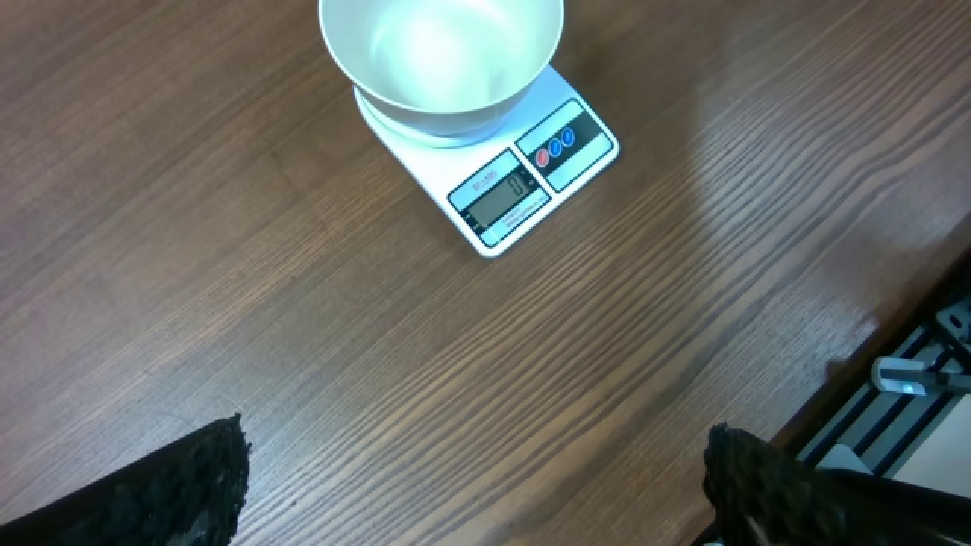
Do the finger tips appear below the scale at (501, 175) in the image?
Yes.
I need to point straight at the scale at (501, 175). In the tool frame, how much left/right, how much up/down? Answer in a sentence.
It's 0.011 metres to the right and 0.030 metres down in the gripper's frame.
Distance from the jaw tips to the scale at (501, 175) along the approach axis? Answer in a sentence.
Along where the gripper points, the separation between its tips and the scale at (501, 175) is 0.320 metres.
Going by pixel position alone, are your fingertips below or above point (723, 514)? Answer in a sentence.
In the camera image, the fingertips are above point (723, 514).
